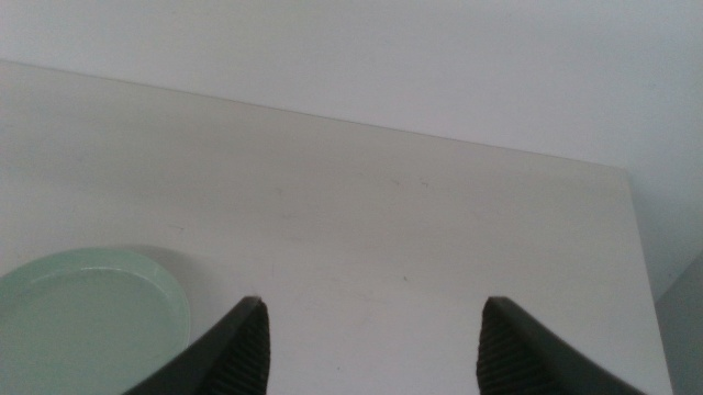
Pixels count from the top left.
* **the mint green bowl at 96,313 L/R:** Left
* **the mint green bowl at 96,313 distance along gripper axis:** 274 mm
